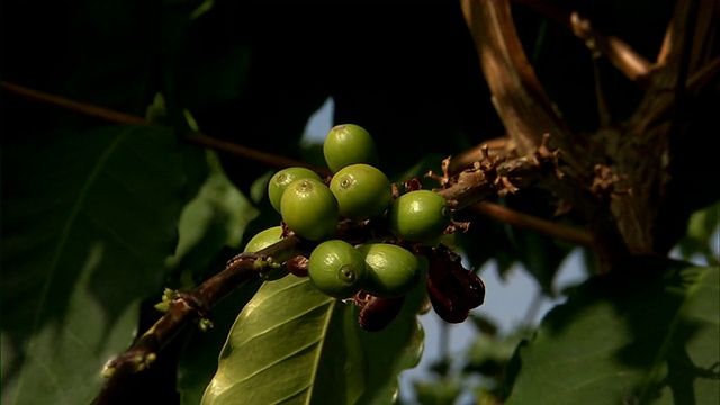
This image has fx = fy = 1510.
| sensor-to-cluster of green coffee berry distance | 34 cm |
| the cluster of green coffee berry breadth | 4 cm |
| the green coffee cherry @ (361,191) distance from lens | 34 cm |
